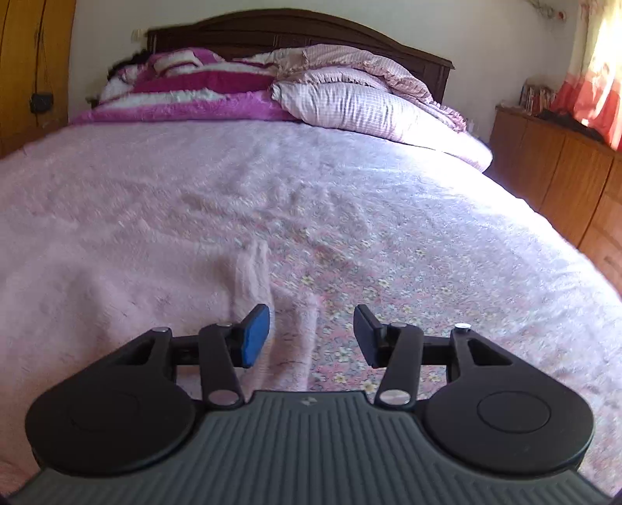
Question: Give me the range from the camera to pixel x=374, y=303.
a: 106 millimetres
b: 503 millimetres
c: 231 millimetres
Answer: c: 231 millimetres

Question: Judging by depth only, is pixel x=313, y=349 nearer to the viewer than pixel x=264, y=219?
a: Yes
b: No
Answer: a: Yes

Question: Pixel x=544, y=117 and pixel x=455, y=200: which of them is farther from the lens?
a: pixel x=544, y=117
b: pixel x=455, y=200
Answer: a: pixel x=544, y=117

